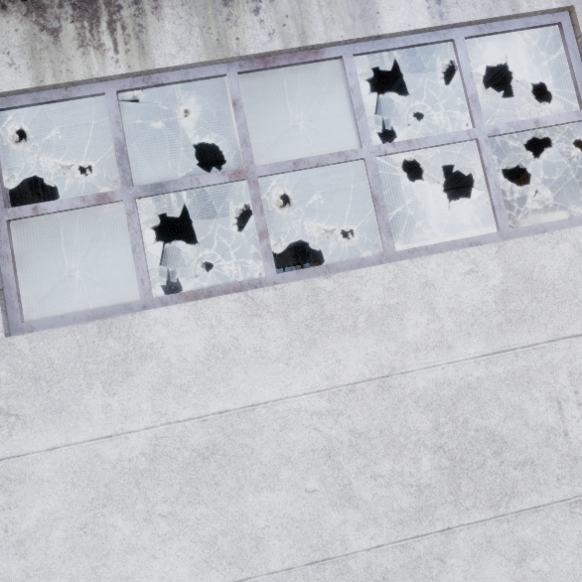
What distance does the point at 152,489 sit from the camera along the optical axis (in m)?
2.60

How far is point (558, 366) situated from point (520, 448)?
789mm

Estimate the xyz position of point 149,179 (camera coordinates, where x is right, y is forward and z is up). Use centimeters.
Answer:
(-363, 805, 287)

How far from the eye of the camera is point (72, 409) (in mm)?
2596

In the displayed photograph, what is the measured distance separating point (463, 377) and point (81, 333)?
3.27 meters

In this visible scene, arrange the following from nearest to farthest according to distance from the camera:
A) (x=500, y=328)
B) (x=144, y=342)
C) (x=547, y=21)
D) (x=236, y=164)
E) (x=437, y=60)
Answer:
(x=144, y=342) < (x=500, y=328) < (x=547, y=21) < (x=437, y=60) < (x=236, y=164)

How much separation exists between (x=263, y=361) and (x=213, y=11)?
3176 millimetres

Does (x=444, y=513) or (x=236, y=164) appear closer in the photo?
(x=444, y=513)

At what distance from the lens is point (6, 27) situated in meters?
2.72

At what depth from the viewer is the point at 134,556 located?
2569 mm

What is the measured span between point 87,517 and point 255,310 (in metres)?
2.13

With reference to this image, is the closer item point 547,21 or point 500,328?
point 500,328

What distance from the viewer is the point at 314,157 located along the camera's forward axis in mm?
2886

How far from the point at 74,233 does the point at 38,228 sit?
998 mm

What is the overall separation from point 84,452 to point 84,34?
11.8 feet

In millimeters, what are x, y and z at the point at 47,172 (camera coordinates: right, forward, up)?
(-4270, 5466, 2083)

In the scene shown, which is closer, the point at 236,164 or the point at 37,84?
the point at 37,84

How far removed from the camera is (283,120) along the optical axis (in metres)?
6.31

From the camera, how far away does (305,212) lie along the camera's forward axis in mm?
13979

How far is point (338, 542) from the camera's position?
105 inches

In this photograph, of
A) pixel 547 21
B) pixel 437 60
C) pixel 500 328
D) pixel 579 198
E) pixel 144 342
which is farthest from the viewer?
pixel 579 198

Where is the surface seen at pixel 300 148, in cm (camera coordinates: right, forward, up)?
(23, 783, 354)

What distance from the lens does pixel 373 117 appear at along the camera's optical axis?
701 centimetres
